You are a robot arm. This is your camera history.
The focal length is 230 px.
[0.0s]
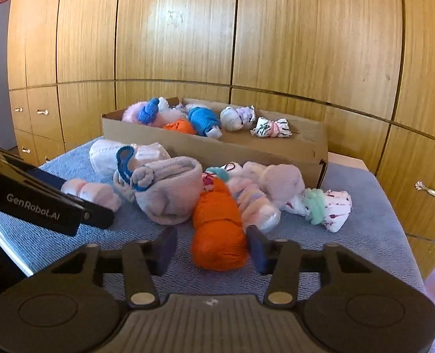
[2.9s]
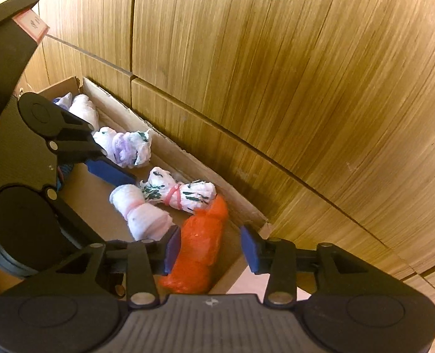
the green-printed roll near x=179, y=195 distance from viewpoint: 18.3 centimeters
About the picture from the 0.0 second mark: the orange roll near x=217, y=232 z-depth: 12.4 centimeters
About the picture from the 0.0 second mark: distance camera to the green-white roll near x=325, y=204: 17.5 centimeters
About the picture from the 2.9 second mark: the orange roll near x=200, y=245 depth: 15.4 centimeters
